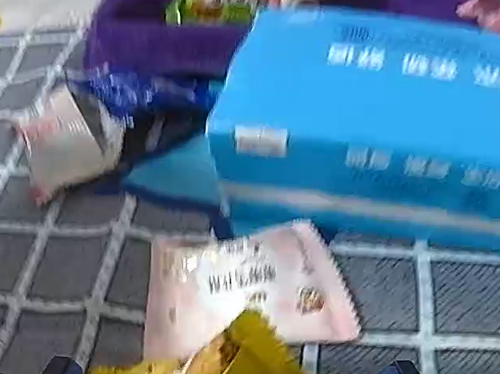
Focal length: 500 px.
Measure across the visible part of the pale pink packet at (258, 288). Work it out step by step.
True span ≈ 7.5 cm
Edges: (147, 301), (343, 279)
Span in the image = √((343 − 147)² + (301 − 279)²) = 197 px
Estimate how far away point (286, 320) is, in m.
0.167
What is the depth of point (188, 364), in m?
0.116
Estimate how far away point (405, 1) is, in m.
0.301
